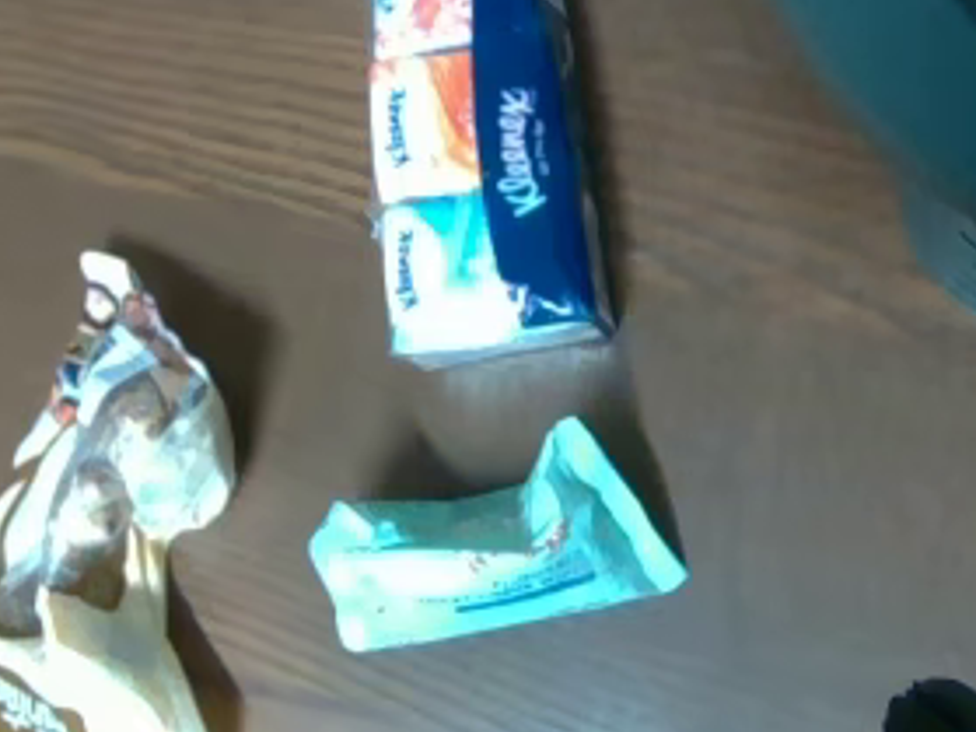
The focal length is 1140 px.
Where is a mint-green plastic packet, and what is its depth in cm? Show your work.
Pixel: (526, 555)
Opposite edges: (333, 605), (633, 500)
Apparent size = √((633 − 333)² + (605 − 500)²) = 318 px
True size ≈ 11.4 cm
Distance from the camera = focal length × true size / apparent size = 1140 × 11.4 / 318 = 40.9 cm
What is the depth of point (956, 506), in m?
0.39
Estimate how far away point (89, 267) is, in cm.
48.5
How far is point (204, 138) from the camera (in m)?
0.50
